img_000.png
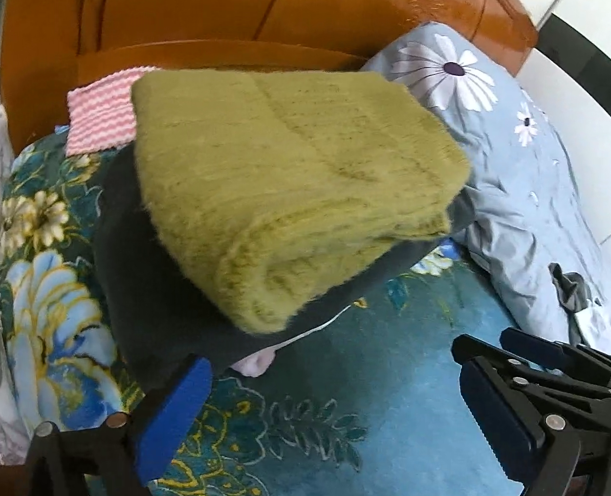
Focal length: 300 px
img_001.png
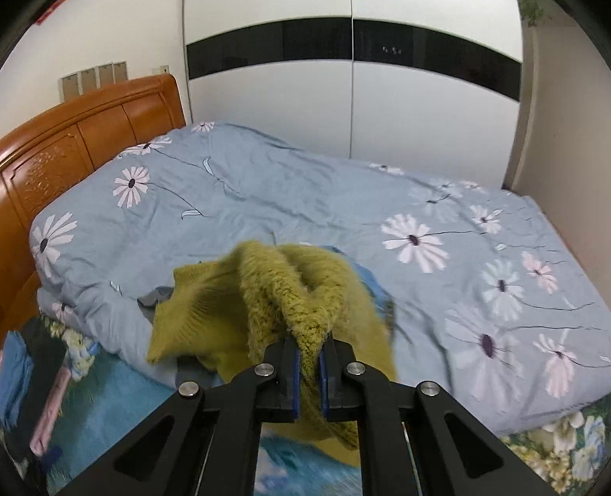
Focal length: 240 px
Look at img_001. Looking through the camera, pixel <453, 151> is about 1168 millimetres away.
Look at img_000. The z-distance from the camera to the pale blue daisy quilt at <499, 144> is 486 millimetres.
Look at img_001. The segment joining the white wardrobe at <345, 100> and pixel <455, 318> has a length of 1234 millimetres.
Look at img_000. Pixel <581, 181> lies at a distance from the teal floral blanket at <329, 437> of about 1782 millimetres.
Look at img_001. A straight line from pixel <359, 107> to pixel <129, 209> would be 1220 millimetres long.
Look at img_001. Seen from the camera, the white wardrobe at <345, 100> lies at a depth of 1165 millimetres.
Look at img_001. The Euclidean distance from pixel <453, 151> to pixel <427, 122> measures 236 millimetres.
